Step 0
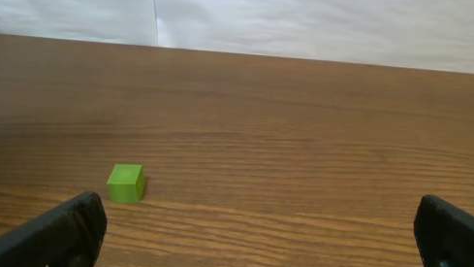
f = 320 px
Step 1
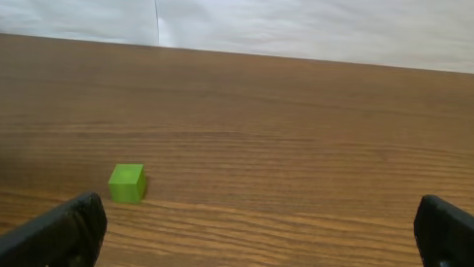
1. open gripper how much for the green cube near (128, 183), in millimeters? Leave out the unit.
35
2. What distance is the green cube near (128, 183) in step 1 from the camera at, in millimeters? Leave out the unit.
299
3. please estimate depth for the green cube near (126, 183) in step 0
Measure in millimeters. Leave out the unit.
299
